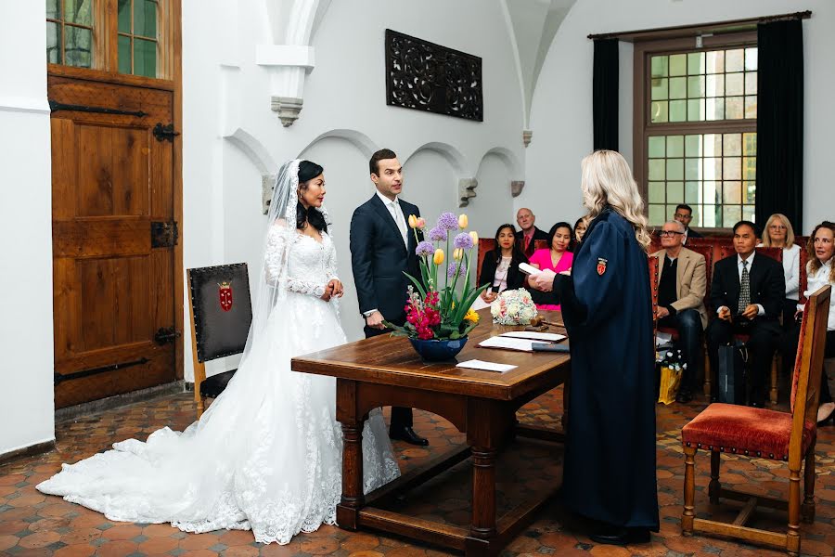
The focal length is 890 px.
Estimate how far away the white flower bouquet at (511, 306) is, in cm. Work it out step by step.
Edges: (490, 310), (537, 310)
Real size ≈ 25.9 cm
Size in the image = 537 − 490 = 47 px
Distance from the camera = focal length × real size ÷ size in the image = 890 × 25.9 ÷ 47 = 490.4 cm
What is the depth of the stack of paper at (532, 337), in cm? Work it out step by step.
Edges: (503, 333), (566, 338)
Real size ≈ 32.1 cm
Size in the image = √((566 − 503)² + (338 − 333)²) = 63 px
Distance from the camera = focal length × real size ÷ size in the image = 890 × 32.1 ÷ 63 = 453.5 cm
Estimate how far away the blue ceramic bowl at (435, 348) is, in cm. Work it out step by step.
Edges: (409, 341), (468, 338)
Real size ≈ 24.7 cm
Size in the image = √((468 − 409)² + (341 − 338)²) = 59 px
Distance from the camera = focal length × real size ÷ size in the image = 890 × 24.7 ÷ 59 = 372.6 cm
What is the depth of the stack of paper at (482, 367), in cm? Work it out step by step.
Edges: (458, 362), (513, 369)
Real size ≈ 22.6 cm
Size in the image = √((513 − 458)² + (369 − 362)²) = 55 px
Distance from the camera = focal length × real size ÷ size in the image = 890 × 22.6 ÷ 55 = 365.7 cm
